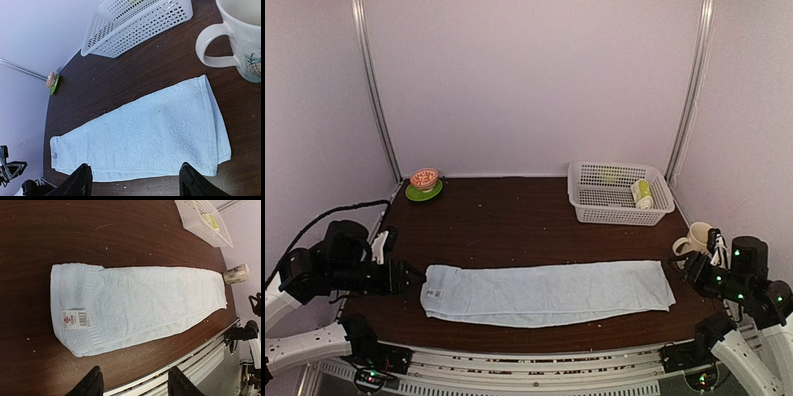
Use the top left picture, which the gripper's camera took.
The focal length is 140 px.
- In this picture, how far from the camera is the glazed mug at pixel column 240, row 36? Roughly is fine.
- Approx. 10 centimeters.
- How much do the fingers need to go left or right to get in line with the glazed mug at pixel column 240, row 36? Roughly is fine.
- 10 centimeters to the right.
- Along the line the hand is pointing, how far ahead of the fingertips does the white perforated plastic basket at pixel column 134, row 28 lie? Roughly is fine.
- Approx. 27 centimeters.
